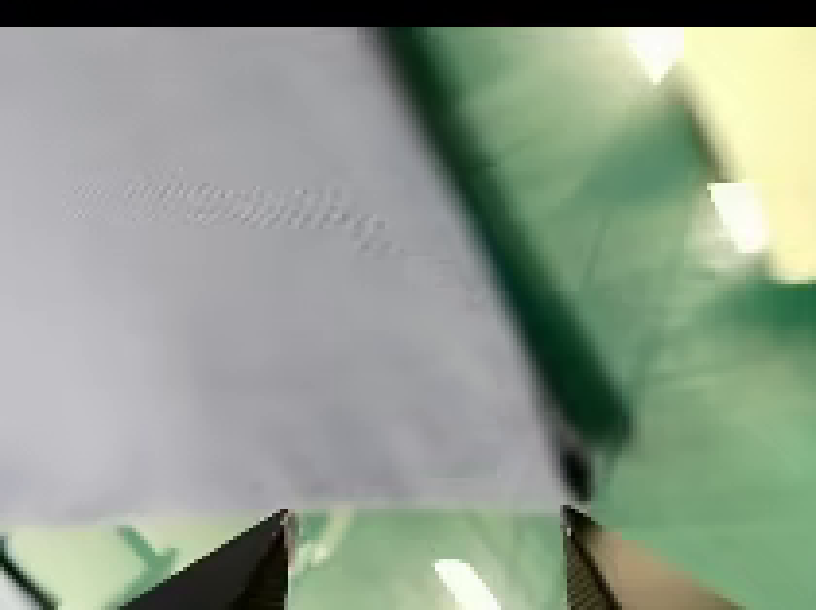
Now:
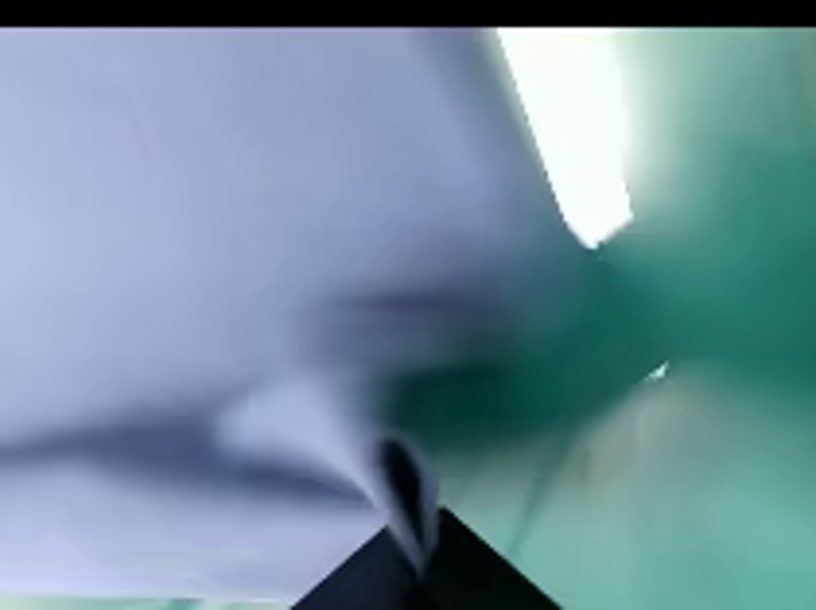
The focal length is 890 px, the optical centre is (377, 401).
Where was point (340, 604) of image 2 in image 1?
on the gripper
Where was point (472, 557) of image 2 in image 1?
on the gripper
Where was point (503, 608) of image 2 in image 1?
on the gripper
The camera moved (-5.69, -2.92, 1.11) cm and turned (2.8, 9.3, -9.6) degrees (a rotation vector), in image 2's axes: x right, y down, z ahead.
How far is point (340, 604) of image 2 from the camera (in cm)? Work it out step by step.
Match in image 1: it moves with the camera, so can't triangulate
Depth by eye ≈ 12.3 cm
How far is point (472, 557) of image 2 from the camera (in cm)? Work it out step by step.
Match in image 1: it moves with the camera, so can't triangulate
Depth by eye ≈ 14.2 cm
